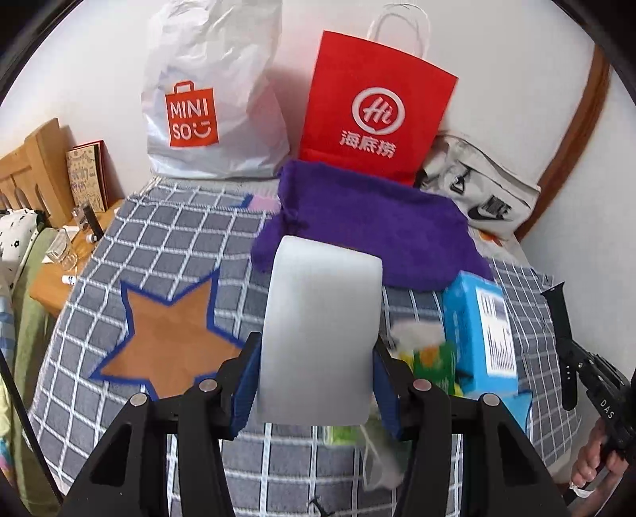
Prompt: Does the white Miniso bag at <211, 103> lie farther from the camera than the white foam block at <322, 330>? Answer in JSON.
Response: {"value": true}

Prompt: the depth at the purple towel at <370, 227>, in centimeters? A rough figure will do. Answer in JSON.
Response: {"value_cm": 37}

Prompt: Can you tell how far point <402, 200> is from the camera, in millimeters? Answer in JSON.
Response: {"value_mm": 428}

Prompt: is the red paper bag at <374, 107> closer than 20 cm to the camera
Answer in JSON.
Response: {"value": false}

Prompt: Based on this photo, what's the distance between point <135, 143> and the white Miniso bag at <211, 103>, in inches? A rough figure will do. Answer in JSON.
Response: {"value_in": 16}

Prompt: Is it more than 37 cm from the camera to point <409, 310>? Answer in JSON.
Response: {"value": false}

